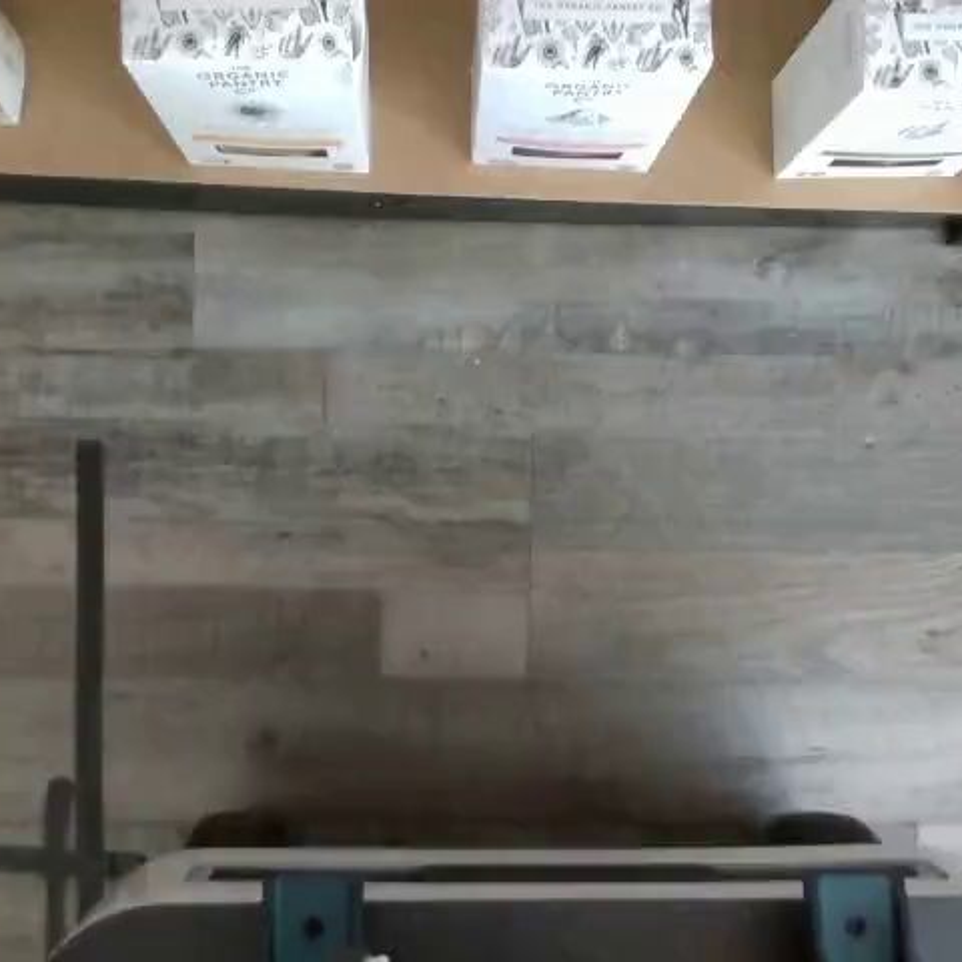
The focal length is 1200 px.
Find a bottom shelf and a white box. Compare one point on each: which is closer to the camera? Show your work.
Bottom shelf: at (421, 119), depth ≈ 81.1 cm
White box: at (245, 81), depth ≈ 65.3 cm
Depths: 65.3 < 81.1
Closer: white box
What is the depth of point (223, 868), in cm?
58.9
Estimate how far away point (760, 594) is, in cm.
87.9
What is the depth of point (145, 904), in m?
0.54
